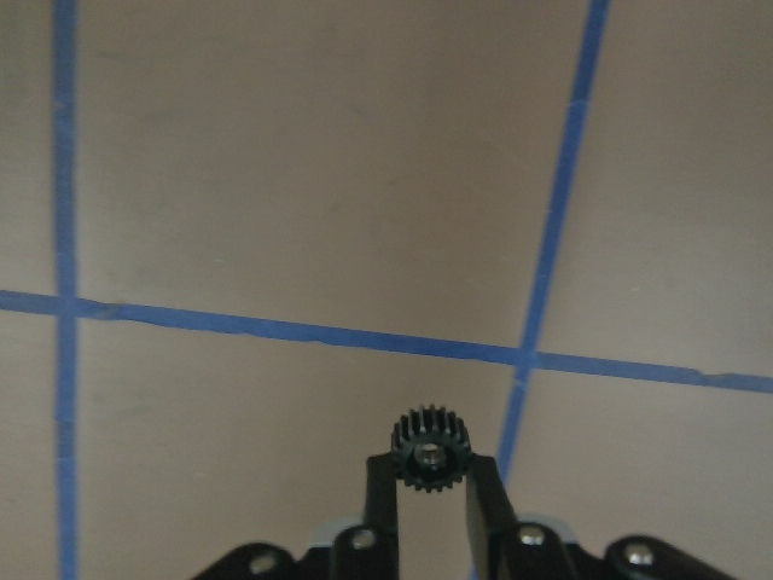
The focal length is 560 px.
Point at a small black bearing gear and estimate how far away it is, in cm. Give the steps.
Pixel: (430, 440)
Edges: (422, 406), (439, 491)
Size in the image = sqrt((439 - 422)**2 + (491 - 406)**2) = 87 px
True size ~ 2.4 cm
Depth = focal length * true size / size in the image = 560 * 2.4 / 87 = 15.4 cm
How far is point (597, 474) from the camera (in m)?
0.339
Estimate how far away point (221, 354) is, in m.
0.292
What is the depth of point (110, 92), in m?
0.253
